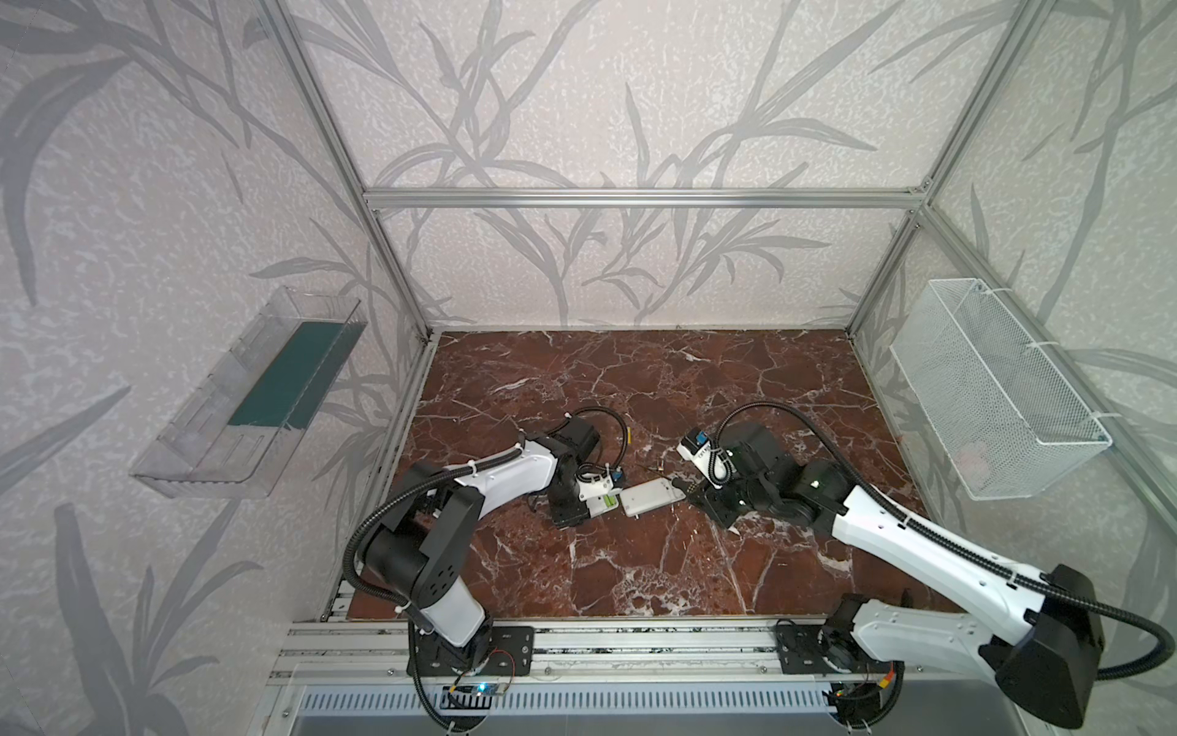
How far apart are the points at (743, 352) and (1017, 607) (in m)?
0.836
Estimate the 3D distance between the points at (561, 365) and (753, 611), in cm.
69.8
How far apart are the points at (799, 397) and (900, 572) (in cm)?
64.1
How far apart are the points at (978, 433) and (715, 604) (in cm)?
56.6
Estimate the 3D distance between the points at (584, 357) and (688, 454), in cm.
54.6
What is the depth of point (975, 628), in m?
0.506
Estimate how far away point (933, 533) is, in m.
0.472
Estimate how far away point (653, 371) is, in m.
1.161
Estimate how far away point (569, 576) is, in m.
0.841
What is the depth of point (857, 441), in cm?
102.9
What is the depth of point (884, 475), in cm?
97.6
